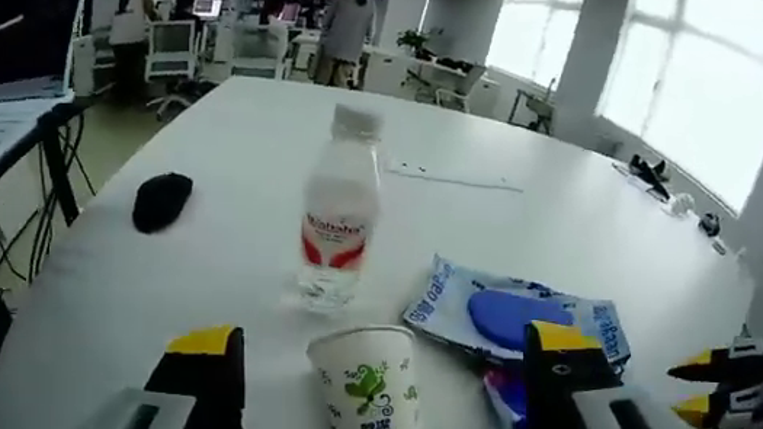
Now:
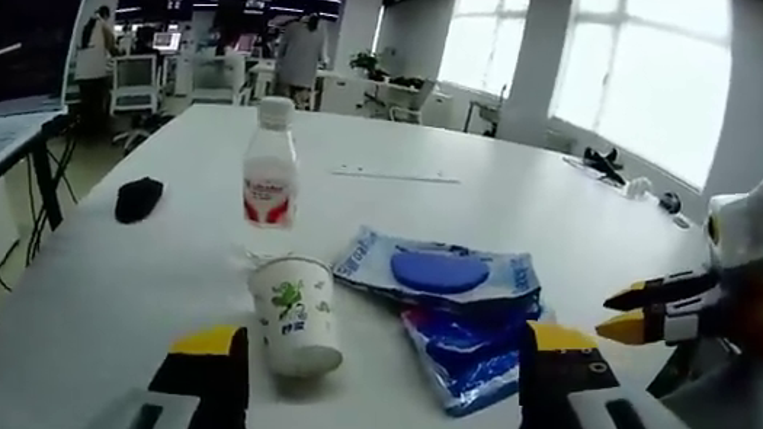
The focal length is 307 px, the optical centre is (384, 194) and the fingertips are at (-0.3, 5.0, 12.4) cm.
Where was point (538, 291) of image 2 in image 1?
[627, 358]
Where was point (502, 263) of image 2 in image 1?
[585, 312]
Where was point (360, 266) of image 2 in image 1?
[434, 309]
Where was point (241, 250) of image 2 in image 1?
[291, 281]
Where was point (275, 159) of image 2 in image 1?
[351, 184]
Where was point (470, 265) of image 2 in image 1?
[553, 313]
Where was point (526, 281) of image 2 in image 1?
[616, 343]
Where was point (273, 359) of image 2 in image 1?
out of view
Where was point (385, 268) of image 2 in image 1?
[462, 311]
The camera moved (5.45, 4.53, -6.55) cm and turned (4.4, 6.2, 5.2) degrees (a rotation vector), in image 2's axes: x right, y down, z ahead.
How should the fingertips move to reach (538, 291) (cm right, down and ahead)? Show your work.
Same point in image 1: (627, 358)
Lens distortion: too large to triangulate
Depth by eye ≈ 23.9 cm
Right of the camera ≈ 13.7 cm
Down from the camera ≈ 8.7 cm
From the fingertips = (right, down, depth) − fingertips = (13.7, 8.7, 23.9) − (-0.3, 5.0, 12.4) = (14.0, 3.7, 11.5) cm
Between the fingers? no
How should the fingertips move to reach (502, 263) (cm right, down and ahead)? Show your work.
Same point in image 1: (585, 312)
Lens distortion: too large to triangulate
Depth by eye ≈ 32.1 cm
Right of the camera ≈ 13.2 cm
Down from the camera ≈ 7.8 cm
From the fingertips = (right, down, depth) − fingertips = (13.2, 7.8, 32.1) − (-0.3, 5.0, 12.4) = (13.5, 2.8, 19.7) cm
Between the fingers? no
